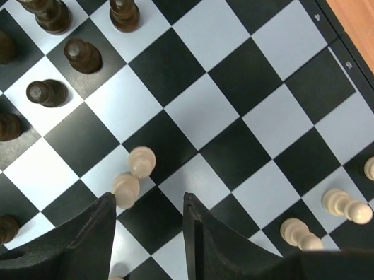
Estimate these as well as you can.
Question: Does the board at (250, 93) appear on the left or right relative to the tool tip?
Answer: To reach the board at (250, 93), the hand has to go right.

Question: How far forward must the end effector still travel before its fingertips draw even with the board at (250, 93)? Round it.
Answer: Measured along the approach axis, the fingertips are short of the board at (250, 93) by 6 cm.

